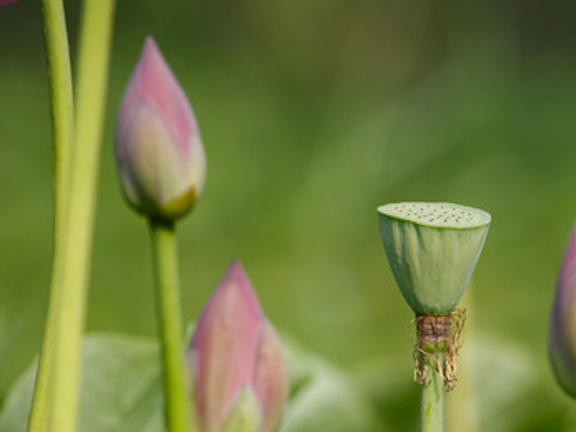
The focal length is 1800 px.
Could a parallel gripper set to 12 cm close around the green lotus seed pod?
Yes
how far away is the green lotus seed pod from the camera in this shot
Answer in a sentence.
The camera's distance to the green lotus seed pod comes out to 90.6 cm.
